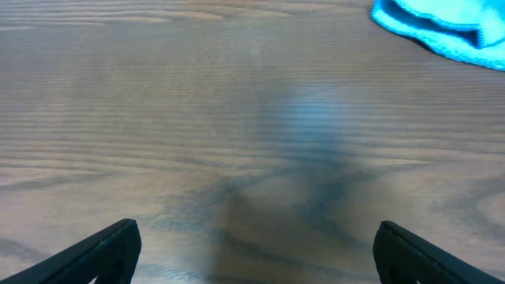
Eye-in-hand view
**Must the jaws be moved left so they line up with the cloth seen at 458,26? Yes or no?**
No.

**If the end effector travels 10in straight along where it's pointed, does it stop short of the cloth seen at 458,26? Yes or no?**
No.

